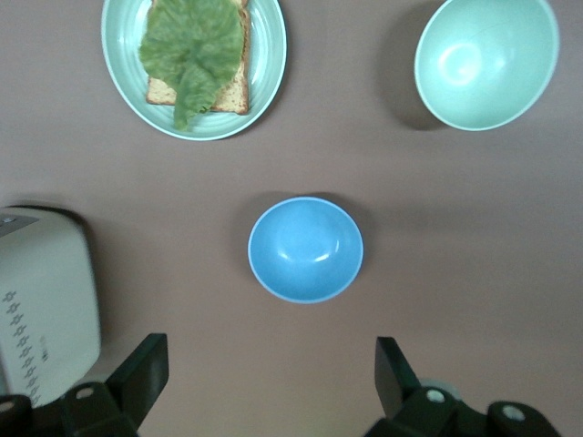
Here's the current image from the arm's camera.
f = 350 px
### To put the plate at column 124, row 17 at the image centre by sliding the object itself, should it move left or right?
right

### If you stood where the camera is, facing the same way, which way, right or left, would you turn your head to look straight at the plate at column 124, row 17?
left

